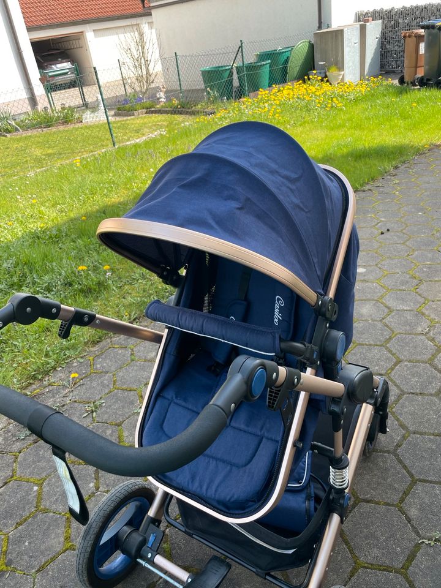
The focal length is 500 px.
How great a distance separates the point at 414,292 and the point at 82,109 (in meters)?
14.5

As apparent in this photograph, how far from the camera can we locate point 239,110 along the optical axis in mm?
10422

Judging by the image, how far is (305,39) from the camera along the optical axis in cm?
1459

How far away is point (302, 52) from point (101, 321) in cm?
1347

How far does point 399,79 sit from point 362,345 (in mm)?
10370

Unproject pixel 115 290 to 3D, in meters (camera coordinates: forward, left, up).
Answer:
(4.43, 0.93, 0.04)

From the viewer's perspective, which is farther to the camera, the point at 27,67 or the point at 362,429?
the point at 27,67

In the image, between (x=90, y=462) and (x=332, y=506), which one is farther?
(x=332, y=506)

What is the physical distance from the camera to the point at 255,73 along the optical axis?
13.5 metres

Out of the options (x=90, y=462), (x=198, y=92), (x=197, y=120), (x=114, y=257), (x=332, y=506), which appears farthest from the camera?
(x=198, y=92)

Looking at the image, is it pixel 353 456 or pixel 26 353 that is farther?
pixel 26 353

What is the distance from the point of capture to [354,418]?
2381 millimetres

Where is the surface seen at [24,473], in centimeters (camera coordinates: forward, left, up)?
(282, 110, -101)

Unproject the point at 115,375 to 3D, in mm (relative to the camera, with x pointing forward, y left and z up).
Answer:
(3514, 735, -572)

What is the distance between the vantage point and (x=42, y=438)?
1.17 metres

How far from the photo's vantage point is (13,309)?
6.13 feet

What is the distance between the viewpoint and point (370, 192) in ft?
20.3

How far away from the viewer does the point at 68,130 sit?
12883mm

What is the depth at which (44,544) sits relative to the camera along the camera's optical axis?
2422 mm

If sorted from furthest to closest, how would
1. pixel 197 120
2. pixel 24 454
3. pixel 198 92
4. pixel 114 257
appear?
pixel 198 92 > pixel 197 120 > pixel 114 257 > pixel 24 454

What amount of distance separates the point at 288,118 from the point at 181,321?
839 cm

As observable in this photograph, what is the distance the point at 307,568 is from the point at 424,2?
17854 mm

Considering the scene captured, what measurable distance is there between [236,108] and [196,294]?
362 inches
